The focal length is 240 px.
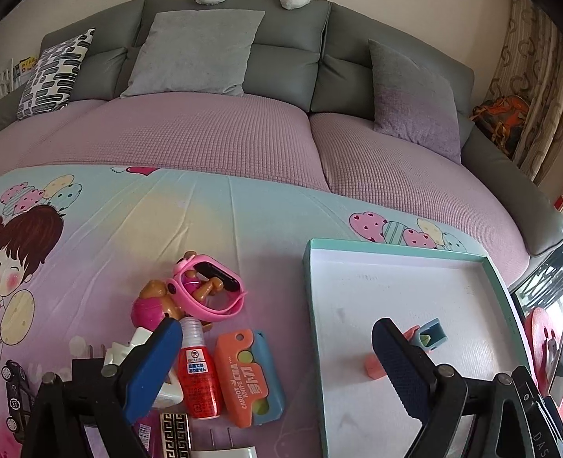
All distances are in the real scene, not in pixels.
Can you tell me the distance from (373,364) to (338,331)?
44 mm

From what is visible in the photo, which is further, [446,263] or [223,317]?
[446,263]

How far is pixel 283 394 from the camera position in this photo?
0.484ft

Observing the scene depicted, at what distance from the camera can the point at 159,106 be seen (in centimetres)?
50.3

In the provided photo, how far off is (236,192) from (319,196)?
11.3 cm

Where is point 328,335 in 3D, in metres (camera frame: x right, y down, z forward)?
(0.040, 0.089, 0.186)

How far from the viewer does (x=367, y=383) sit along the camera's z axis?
15.8 cm

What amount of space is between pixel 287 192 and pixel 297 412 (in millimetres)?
259

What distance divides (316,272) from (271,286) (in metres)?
0.048

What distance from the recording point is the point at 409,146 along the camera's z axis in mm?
640

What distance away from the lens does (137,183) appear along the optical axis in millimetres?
280

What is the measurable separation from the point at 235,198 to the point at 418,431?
0.318 metres

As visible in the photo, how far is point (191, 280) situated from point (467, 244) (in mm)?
434

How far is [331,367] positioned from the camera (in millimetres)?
166

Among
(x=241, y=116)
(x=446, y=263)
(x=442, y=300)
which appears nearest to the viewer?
(x=442, y=300)

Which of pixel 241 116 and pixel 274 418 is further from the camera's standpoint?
pixel 241 116

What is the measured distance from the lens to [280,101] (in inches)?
29.50

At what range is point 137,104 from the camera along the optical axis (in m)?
0.510

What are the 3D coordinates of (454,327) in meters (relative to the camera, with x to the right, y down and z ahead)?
(0.199, 0.105, 0.206)

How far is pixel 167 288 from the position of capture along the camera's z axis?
0.505ft

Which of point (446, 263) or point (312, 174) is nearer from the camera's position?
point (446, 263)

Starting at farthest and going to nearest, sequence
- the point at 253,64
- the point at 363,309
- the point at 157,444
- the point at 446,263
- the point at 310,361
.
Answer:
the point at 253,64 > the point at 446,263 > the point at 363,309 > the point at 310,361 > the point at 157,444

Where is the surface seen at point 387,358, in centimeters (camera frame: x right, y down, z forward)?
(4.7, 5.5, 8.7)
